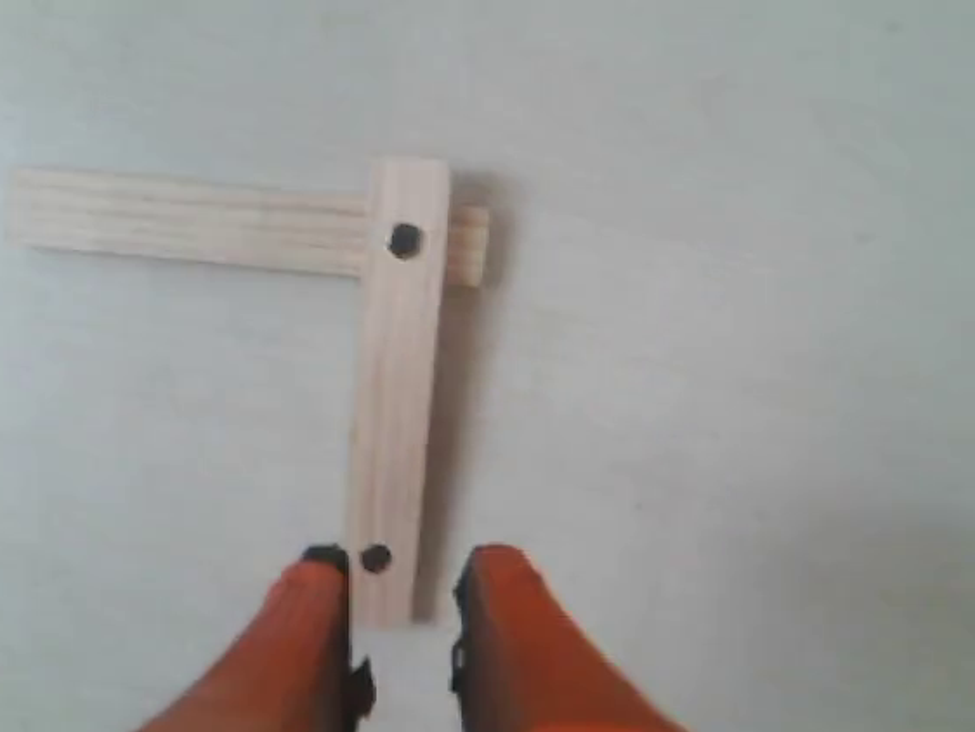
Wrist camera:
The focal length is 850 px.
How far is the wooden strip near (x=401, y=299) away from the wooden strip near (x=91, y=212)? About 72 millimetres
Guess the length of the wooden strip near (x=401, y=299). About 104 millimetres
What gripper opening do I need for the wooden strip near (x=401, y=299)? About 16 millimetres
